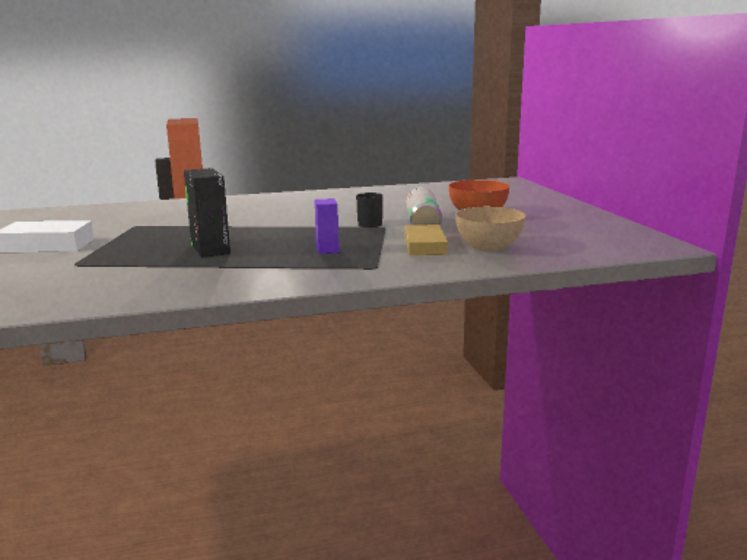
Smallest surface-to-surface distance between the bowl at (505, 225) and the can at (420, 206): 2.1 inches
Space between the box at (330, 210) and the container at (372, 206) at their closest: 4.8 inches
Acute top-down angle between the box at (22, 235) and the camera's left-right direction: 1 degree
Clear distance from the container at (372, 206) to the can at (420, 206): 1.7 inches
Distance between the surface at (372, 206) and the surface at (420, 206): 3.6 inches
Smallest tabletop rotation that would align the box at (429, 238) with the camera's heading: 1 degree
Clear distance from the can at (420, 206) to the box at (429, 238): 0.6 inches
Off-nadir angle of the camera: 71 degrees
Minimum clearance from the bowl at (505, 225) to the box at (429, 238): 0.9 inches
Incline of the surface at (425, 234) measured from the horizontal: 0 degrees
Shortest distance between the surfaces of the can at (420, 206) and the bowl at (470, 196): 1.0 inches
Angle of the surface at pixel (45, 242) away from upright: 0 degrees
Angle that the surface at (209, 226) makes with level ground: 90 degrees
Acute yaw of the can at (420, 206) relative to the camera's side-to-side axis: 90 degrees
